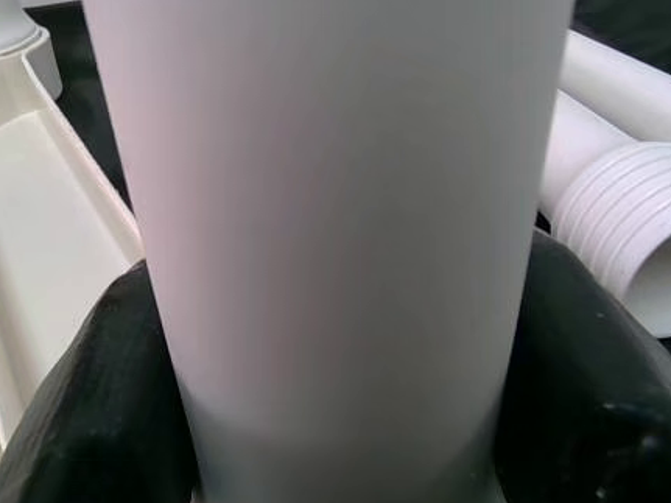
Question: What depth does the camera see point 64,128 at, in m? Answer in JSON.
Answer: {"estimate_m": 0.258}

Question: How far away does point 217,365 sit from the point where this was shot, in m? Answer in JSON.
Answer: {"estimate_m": 0.057}

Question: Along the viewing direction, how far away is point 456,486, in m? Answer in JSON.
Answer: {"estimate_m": 0.067}

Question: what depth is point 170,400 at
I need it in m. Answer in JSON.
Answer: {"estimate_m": 0.063}

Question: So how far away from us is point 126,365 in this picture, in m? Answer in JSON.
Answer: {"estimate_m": 0.061}

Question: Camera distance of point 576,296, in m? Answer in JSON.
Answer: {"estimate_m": 0.068}

